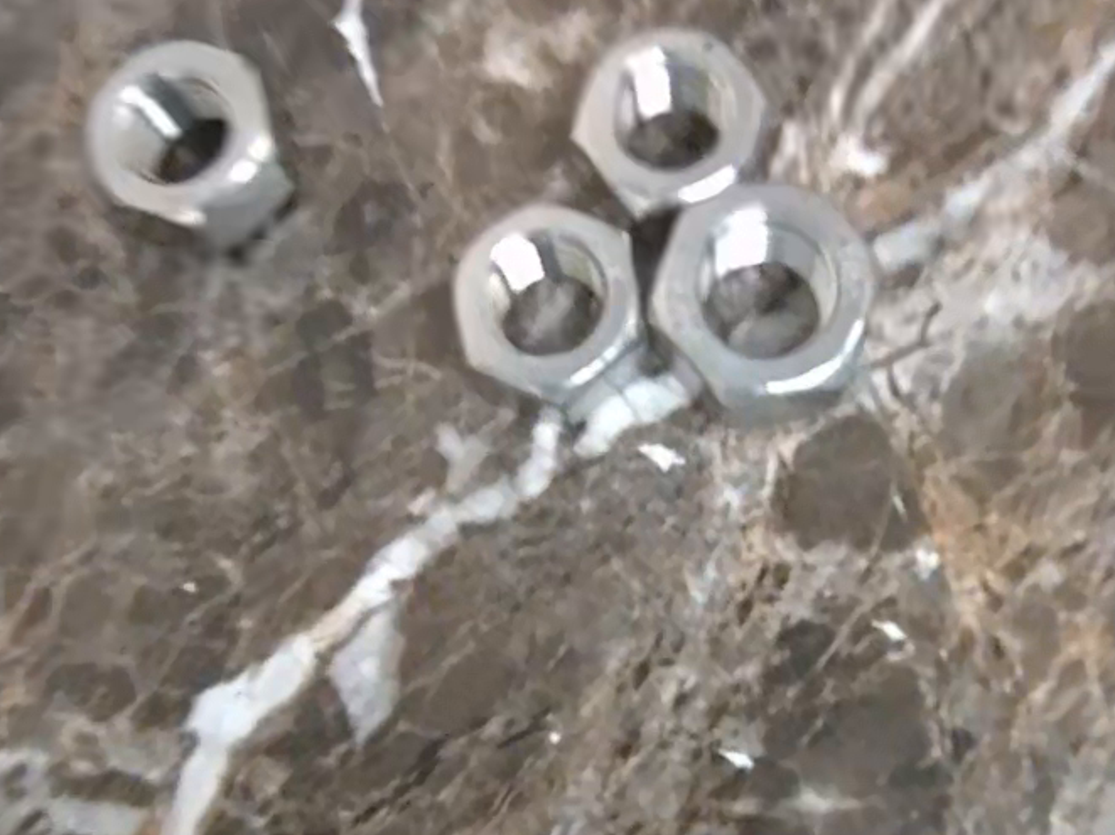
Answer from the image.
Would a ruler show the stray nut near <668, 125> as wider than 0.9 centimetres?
Yes.
